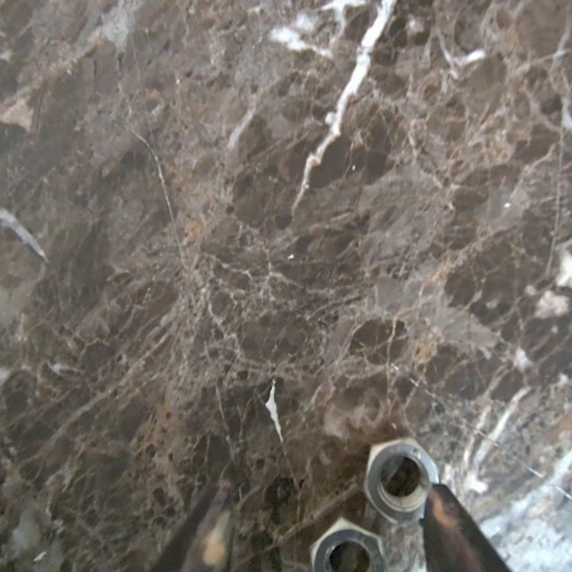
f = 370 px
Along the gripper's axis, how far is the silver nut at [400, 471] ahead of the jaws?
0.7 in
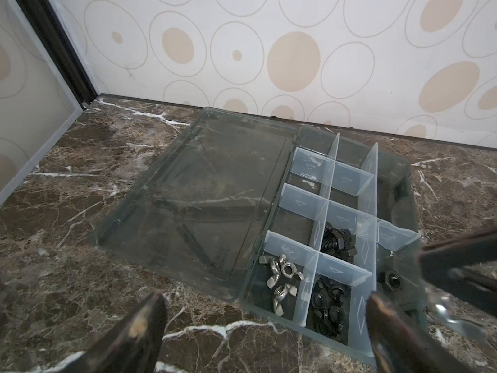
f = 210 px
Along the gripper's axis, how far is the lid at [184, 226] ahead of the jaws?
7.0 in
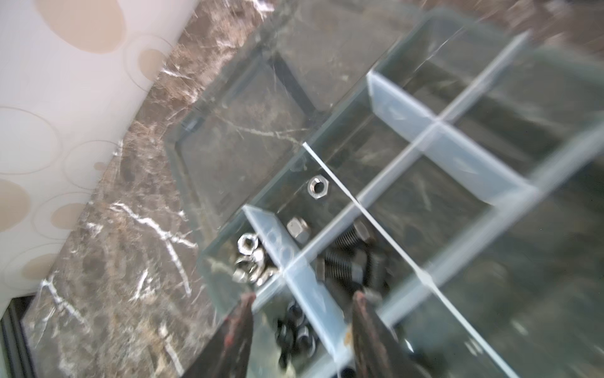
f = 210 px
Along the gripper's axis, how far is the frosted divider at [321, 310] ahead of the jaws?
1.6 in
